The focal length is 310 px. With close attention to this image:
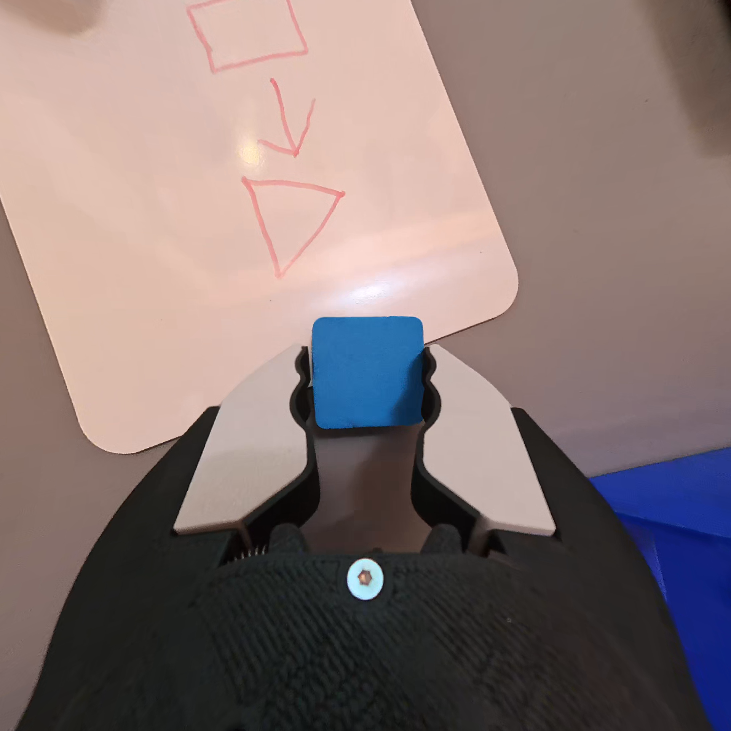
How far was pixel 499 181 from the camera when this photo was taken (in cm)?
17.4

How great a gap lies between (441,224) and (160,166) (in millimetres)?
147

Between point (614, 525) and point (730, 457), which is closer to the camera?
point (614, 525)

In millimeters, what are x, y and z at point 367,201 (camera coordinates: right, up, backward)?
(1, 87, -164)

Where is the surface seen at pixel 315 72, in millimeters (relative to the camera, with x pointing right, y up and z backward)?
(-27, 158, -165)

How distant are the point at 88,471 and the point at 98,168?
14.6cm

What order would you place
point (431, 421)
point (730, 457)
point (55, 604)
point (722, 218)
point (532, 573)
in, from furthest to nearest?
point (722, 218) → point (730, 457) → point (55, 604) → point (431, 421) → point (532, 573)

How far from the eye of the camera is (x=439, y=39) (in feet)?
0.574

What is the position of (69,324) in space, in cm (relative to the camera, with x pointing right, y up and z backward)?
(-14.0, 1.9, -14.4)

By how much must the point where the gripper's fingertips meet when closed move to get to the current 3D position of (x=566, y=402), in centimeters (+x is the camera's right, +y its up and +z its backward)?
(11.0, -2.8, -2.4)

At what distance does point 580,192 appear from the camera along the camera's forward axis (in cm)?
17.8

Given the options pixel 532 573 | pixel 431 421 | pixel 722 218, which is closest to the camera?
pixel 532 573

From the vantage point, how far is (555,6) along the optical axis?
0.606ft

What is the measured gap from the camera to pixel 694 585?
152 millimetres

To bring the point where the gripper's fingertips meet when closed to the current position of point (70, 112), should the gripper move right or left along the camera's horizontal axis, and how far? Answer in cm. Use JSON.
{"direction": "left", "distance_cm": 14.5}

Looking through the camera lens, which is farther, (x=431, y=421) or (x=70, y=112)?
(x=70, y=112)

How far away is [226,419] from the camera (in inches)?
3.42

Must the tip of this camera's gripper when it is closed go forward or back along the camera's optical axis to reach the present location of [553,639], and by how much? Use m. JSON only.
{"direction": "back", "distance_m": 0.101}

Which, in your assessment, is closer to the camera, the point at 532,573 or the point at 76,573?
the point at 532,573

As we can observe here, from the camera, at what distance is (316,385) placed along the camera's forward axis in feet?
0.426

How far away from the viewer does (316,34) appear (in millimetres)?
167

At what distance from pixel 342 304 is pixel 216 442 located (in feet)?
0.322

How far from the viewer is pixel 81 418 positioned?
0.466 feet

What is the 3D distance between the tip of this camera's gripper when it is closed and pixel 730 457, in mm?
194

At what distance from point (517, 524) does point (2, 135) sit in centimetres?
26.3

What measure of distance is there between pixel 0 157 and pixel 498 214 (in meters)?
0.250

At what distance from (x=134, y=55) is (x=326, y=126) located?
0.332ft
